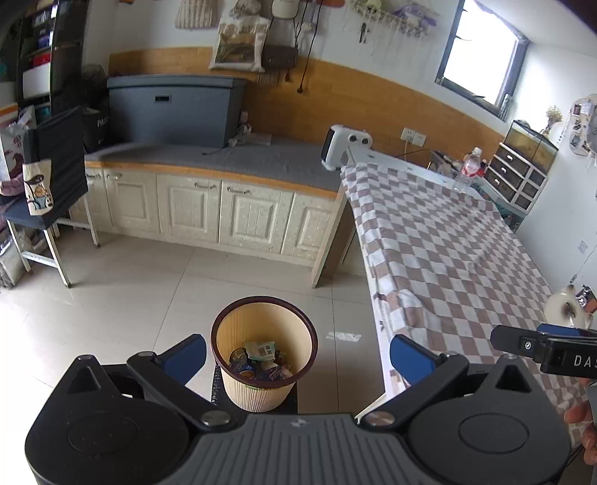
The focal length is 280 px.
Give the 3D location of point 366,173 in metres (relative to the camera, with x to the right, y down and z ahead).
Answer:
(0.215, -0.309, 0.817)

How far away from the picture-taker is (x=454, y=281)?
1.707 feet

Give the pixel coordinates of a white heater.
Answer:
(345, 147)

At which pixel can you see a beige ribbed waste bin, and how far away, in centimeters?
[263, 388], 53.5 centimeters

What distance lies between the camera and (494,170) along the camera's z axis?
130.5cm

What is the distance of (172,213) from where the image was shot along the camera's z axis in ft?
4.367

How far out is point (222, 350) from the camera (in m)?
0.677

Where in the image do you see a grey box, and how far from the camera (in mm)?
(175,108), 1115 mm

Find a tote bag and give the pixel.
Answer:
(37, 186)

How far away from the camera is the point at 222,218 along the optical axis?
53.44 inches

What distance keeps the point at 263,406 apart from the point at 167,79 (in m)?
1.439

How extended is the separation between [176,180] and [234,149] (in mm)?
334

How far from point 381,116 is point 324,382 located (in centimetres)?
151.0

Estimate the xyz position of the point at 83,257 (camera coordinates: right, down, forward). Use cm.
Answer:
(-121.8, -8.4, 123.8)

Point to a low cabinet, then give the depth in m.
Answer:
[209,209], 1.319 m

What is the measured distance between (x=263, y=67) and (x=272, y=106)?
264mm

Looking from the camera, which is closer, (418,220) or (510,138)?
(418,220)

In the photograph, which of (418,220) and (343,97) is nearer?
(418,220)

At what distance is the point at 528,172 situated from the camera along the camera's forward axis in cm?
106.1

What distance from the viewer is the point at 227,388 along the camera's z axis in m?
0.682

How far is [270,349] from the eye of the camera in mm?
733

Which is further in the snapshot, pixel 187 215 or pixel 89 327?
pixel 187 215
